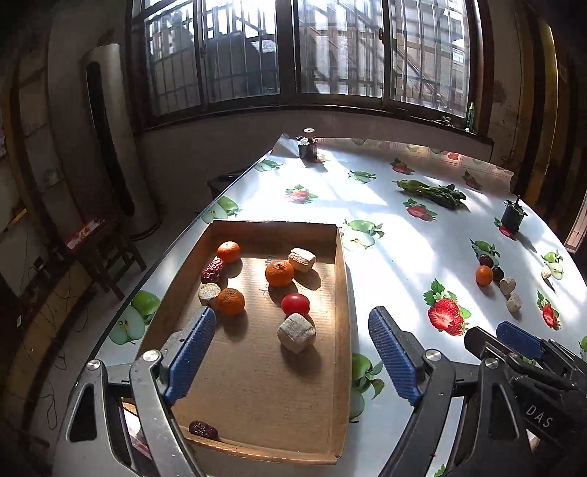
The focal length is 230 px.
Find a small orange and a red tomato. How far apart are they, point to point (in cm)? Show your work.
Small orange: at (280, 270), depth ~ 27.0 cm
Red tomato: at (294, 302), depth ~ 23.7 cm
Gap across the image ~ 3.5 cm
Depth gap = 27.0 - 23.7 = 3.3 cm
Distance = sqrt(gap across the image**2 + depth gap**2) = sqrt(3.5**2 + 3.3**2) = 4.8 cm
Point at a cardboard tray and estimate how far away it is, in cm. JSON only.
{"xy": [274, 404], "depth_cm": 17.4}
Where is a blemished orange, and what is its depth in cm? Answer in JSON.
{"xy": [229, 252], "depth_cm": 30.8}
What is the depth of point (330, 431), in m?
0.15
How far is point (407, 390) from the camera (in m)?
0.06
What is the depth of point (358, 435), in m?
0.15
